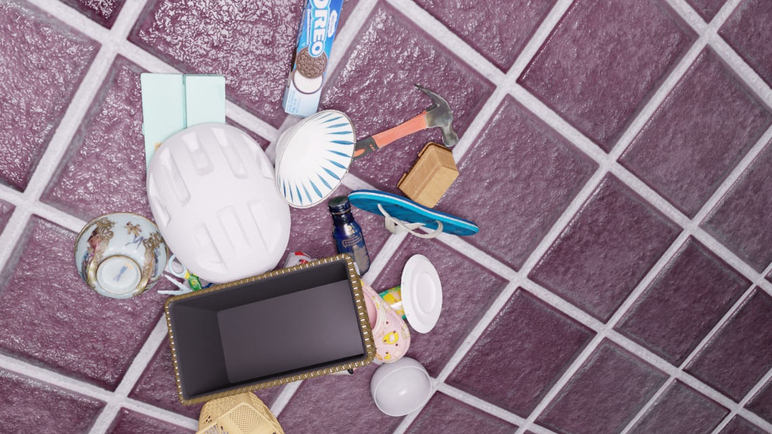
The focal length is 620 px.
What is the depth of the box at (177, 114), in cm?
104.3
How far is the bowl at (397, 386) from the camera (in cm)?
136.1
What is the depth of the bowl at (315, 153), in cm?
105.4
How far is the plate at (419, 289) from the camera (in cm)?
124.2
